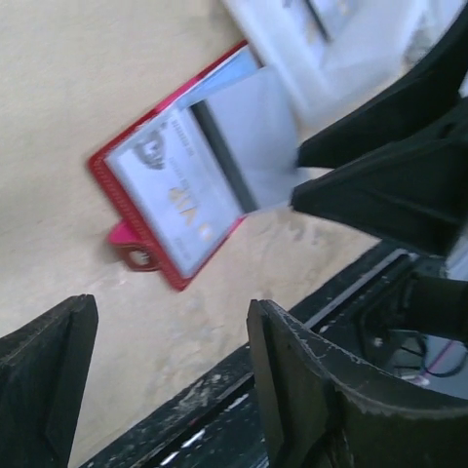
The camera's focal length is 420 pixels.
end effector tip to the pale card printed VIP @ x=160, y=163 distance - 13 centimeters
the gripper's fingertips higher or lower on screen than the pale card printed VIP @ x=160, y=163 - lower
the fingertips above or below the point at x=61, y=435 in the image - above
